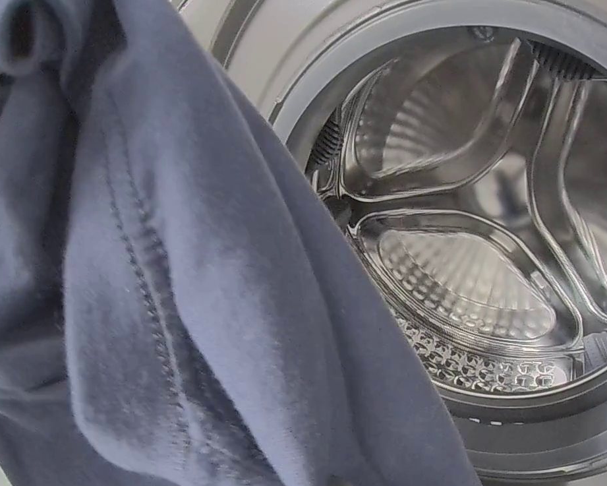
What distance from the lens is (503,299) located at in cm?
45.0

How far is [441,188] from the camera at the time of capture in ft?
1.516

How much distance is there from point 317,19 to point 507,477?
13.62 inches

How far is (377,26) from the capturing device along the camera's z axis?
0.169 meters

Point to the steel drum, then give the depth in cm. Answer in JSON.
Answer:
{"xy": [510, 210], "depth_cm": 40.7}

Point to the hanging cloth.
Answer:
[194,317]

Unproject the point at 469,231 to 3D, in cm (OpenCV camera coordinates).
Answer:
(23.3, -2.1, 45.6)

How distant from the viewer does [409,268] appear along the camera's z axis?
53.9 cm

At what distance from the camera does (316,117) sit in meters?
0.228

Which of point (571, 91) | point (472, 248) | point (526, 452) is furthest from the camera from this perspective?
point (472, 248)

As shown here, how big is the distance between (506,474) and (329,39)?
0.321m

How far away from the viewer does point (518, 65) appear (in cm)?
35.7

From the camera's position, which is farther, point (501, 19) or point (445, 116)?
point (445, 116)

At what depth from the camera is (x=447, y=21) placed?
148mm

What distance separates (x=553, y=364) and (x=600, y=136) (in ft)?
1.010

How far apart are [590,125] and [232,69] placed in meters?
0.395

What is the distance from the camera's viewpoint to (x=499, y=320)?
1.496 ft

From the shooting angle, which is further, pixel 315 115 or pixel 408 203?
pixel 408 203

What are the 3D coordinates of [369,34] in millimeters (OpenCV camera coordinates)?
(35, -114, 173)
